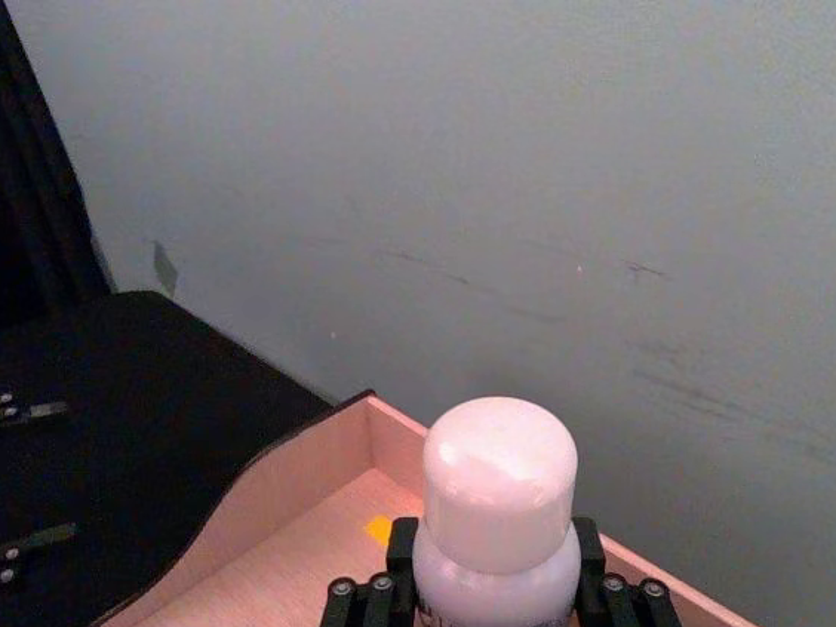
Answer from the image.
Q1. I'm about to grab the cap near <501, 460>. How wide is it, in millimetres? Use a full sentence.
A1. The real-world width of the cap near <501, 460> is close to 31 millimetres.

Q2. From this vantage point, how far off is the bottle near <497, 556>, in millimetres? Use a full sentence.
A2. Along the camera's viewing axis, the bottle near <497, 556> is 124 millimetres out.

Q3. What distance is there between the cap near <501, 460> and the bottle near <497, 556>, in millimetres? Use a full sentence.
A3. The distance of the cap near <501, 460> from the bottle near <497, 556> is about 22 millimetres.

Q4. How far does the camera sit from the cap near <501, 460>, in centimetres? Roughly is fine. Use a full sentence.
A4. In camera coordinates, the cap near <501, 460> has a depth of 12 centimetres.

